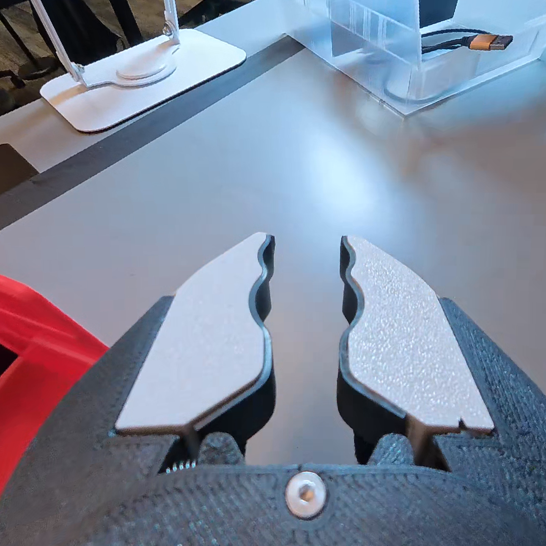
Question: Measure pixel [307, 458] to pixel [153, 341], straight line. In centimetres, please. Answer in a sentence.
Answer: It's about 12.6 centimeters.

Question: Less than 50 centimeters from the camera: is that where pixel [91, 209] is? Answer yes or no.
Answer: Yes.

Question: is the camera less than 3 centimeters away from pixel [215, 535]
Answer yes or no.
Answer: No.

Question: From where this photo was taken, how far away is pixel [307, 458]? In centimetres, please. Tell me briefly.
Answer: Roughly 17.3 centimeters.

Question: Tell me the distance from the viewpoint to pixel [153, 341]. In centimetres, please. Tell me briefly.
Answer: Around 8.4 centimeters.

